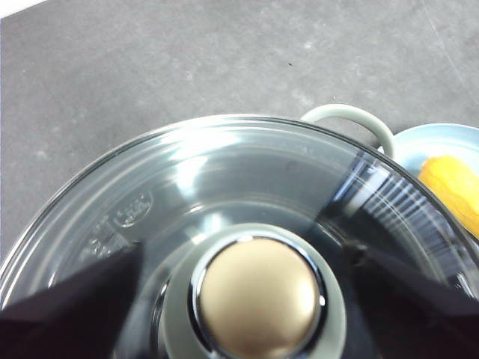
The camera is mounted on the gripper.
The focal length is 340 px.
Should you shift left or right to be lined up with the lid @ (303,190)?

right

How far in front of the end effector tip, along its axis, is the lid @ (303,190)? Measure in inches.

3.4

